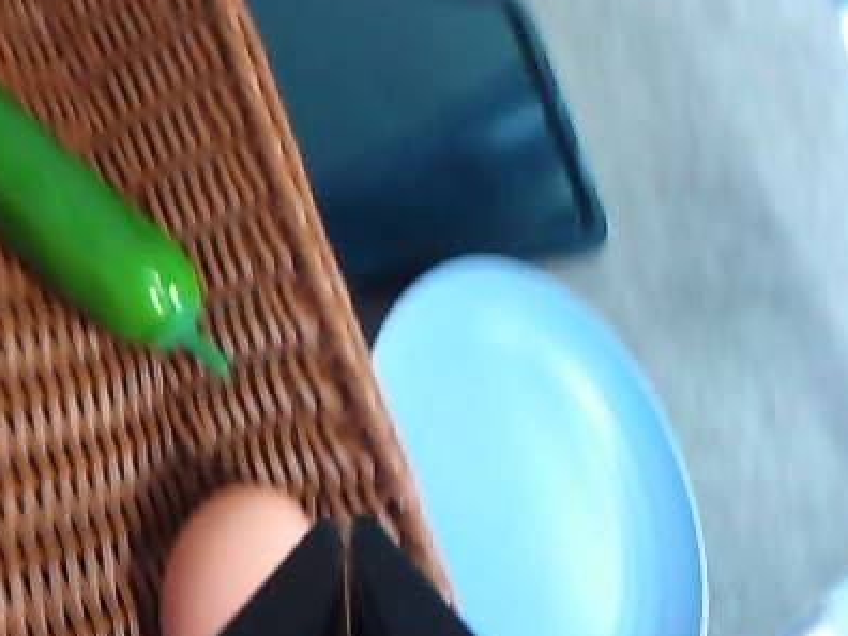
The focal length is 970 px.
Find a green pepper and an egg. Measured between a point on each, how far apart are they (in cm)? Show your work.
Green pepper: pixel (37, 195), depth: about 26.1 cm
Egg: pixel (240, 532), depth: about 25.8 cm
Offset in the image plane: about 10.5 cm
Depth offset = 26.1 - 25.8 = 0.3 cm
Total distance = sqrt(offset in the image plane^2 + depth offset^2) = sqrt(10.5^2 + 0.3^2) = 10.5 cm
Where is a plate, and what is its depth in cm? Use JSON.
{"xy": [536, 435], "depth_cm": 42.6}
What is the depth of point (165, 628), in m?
0.252
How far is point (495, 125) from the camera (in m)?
0.481
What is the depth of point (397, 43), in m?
0.449
